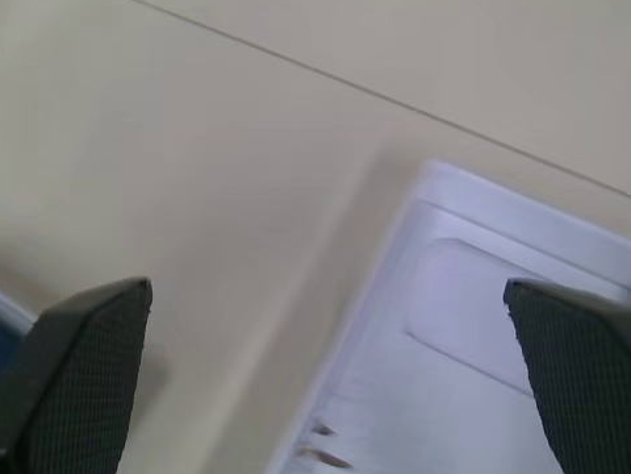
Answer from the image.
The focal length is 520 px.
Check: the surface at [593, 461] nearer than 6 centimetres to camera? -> No
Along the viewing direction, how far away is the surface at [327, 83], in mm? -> 218 millimetres
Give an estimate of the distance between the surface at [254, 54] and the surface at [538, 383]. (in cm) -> 18.1 centimetres
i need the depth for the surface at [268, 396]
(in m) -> 0.162 metres
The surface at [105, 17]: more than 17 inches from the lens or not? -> No
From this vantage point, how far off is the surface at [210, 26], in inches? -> 9.1 inches
